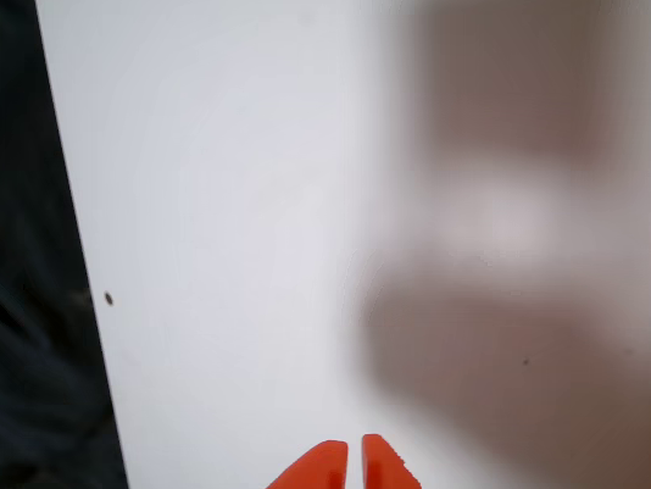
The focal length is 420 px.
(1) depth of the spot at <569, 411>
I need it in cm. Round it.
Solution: 12 centimeters
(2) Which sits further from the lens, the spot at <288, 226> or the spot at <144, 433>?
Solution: the spot at <144, 433>
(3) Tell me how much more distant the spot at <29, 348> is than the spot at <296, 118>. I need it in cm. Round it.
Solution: 24 centimeters
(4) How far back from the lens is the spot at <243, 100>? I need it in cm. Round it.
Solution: 14 centimeters
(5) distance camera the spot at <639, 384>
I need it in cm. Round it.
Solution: 11 centimeters
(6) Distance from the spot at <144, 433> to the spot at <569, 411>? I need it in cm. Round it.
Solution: 25 centimeters
